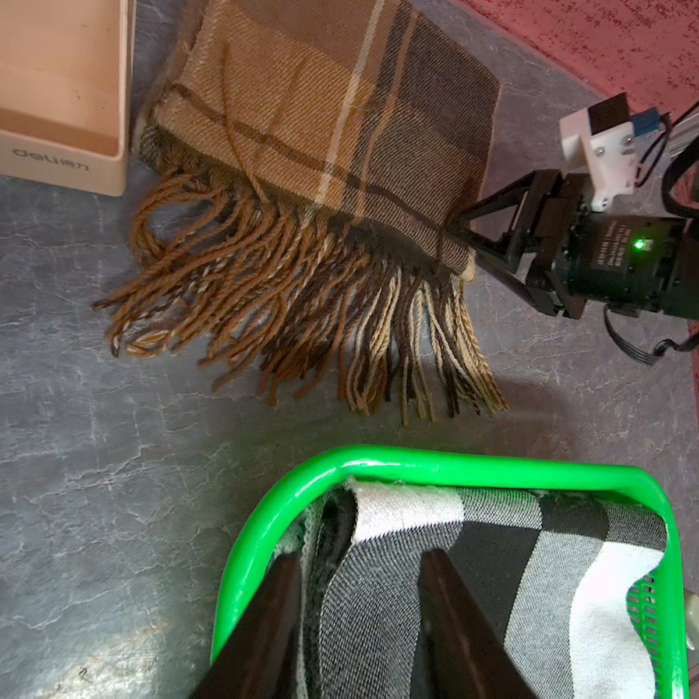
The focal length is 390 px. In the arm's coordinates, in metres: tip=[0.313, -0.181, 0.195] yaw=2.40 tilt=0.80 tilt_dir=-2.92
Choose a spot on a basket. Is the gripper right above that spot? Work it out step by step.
Basket: pixel (385, 464)
Where the gripper would land: (258, 498)
Error right in the image ≈ 0.064 m
Error up in the image ≈ 0.010 m
Image right, in the arm's axes = (cos(yaw), sin(yaw)) = (cos(2.40), sin(2.40)) = (-0.737, 0.675)
Image up, in the arm's axes = (-sin(yaw), cos(yaw)) = (-0.675, -0.737)
Move = error right · image right + error up · image up = 0.064 · (-0.737, 0.675) + 0.010 · (-0.675, -0.737) = (-0.054, 0.036) m
New position = tip + move = (0.313, -0.181) + (-0.054, 0.036) = (0.259, -0.145) m
Distance to move = √((-0.054)² + 0.036²) = 0.065 m
Lined up (within 0.02 m)? 0.065 ≥ 0.02, so no
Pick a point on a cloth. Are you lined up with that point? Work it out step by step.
Cloth: pixel (316, 122)
Where the gripper would land: (258, 498)
Error right in the image ≈ 0.051 m
Error up in the image ≈ 0.232 m
Image right, in the arm's axes = (cos(yaw), sin(yaw)) = (cos(2.40), sin(2.40)) = (-0.737, 0.675)
Image up, in the arm's axes = (-sin(yaw), cos(yaw)) = (-0.675, -0.737)
Move = error right · image right + error up · image up = 0.051 · (-0.737, 0.675) + 0.232 · (-0.675, -0.737) = (-0.194, -0.137) m
New position = tip + move = (0.313, -0.181) + (-0.194, -0.137) = (0.119, -0.318) m
Distance to move = √((-0.194)² + (-0.137)²) = 0.237 m
Lined up (within 0.02 m)? 0.237 ≥ 0.02, so no
